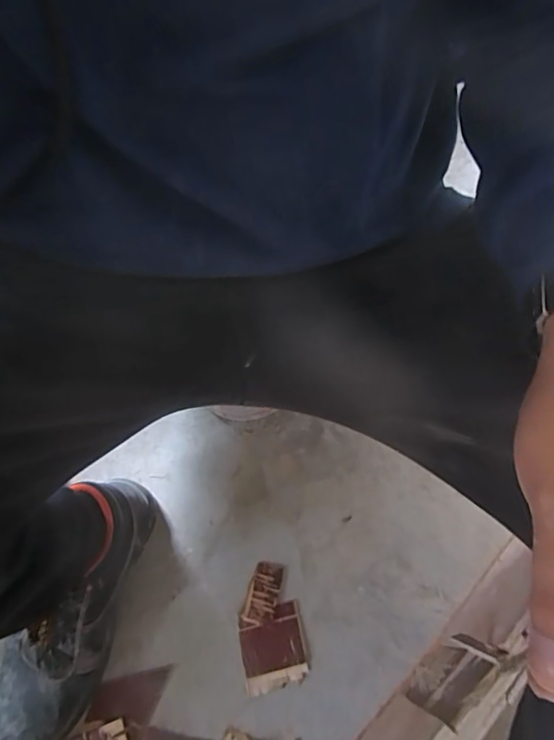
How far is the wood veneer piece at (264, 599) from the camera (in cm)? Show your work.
Endpoints: (273, 562), (253, 626)
Actual span ~ 8.1 cm
Span in the image = sqrt((273 - 253)**2 + (626 - 562)**2) = 67 px
Focal length ~ 480 px
Depth = focal length * actual span / span in the image = 480 * 8.1 / 67 = 58.0 cm
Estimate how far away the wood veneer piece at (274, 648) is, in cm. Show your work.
Endpoints: (278, 603), (293, 682)
Actual span ~ 9.2 cm
Span in the image = sqrt((293 - 278)**2 + (682 - 603)**2) = 80 px
Depth = focal length * actual span / span in the image = 480 * 9.2 / 80 = 55.2 cm
